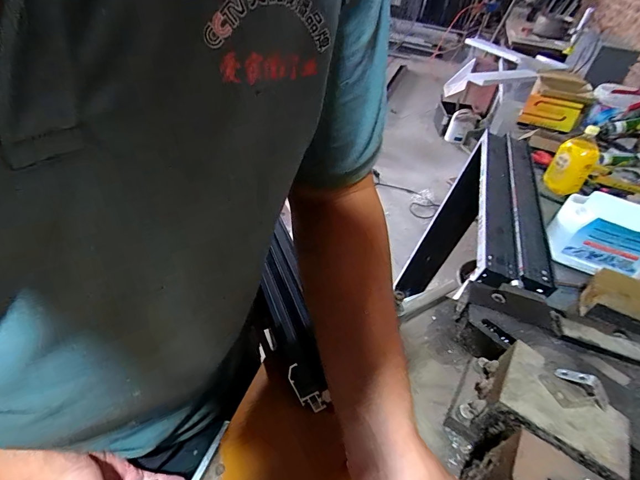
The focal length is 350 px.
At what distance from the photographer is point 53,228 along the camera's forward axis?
0.157m

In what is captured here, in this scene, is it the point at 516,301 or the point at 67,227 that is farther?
the point at 516,301

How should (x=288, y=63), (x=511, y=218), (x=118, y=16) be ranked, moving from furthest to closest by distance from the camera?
(x=511, y=218) > (x=288, y=63) > (x=118, y=16)

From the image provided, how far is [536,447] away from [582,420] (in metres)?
0.091

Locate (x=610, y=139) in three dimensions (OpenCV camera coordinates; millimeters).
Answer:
(1243, -431, 1487)

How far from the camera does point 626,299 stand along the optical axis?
0.705m

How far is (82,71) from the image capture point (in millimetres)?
137

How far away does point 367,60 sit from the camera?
25.9 cm

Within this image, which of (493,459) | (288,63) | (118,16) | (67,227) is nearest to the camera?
(118,16)

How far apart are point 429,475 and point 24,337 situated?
284 mm

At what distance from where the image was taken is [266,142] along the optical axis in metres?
0.212

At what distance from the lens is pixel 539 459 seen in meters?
0.258

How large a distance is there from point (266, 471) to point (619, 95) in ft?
7.650

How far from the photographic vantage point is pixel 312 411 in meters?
0.381

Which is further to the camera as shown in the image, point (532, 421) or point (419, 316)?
point (419, 316)

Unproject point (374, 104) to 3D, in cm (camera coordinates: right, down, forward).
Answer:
(4.7, -11.6, 29.9)

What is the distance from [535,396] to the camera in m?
0.327

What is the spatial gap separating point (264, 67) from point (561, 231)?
0.875 metres

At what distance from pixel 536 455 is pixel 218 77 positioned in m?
0.332

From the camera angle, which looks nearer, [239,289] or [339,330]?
[239,289]

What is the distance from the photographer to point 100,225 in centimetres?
17.1

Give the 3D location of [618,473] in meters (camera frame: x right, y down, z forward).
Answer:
(0.247, 0.193, 0.288)

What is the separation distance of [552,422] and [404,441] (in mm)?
149
